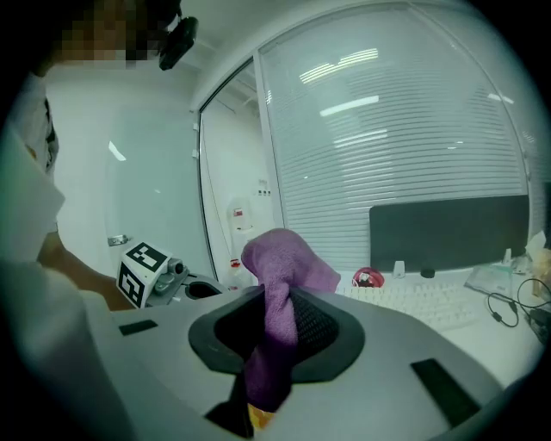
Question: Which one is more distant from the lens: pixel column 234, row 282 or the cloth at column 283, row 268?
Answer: pixel column 234, row 282

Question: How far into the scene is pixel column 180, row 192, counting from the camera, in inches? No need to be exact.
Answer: 40

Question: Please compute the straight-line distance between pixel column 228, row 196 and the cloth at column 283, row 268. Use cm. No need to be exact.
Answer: 176

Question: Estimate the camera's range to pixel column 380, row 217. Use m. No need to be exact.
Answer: 0.36

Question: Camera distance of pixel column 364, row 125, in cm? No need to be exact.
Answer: 39

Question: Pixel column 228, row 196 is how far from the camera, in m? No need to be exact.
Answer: 1.70

